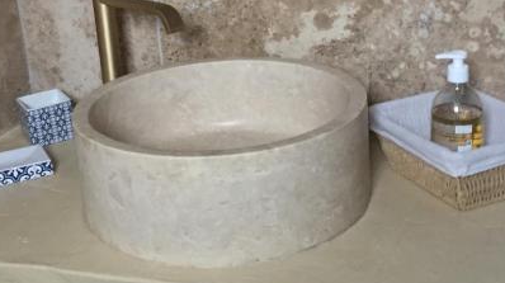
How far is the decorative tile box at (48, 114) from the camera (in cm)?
135.4
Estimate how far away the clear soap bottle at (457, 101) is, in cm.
108.8
